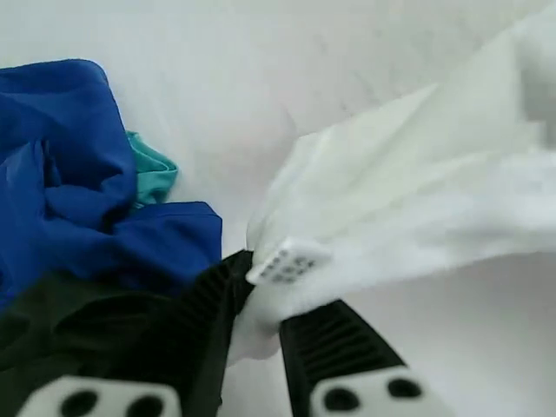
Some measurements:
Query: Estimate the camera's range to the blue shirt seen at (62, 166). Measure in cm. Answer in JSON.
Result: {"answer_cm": 24.0}
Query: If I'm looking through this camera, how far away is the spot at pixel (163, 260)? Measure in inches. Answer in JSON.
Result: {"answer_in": 8.6}
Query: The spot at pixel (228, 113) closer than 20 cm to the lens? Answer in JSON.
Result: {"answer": false}
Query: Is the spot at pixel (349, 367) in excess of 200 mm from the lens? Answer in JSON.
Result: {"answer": false}
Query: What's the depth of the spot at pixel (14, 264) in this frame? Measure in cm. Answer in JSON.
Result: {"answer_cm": 23.4}
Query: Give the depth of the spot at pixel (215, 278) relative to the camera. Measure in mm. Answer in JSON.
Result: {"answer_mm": 115}
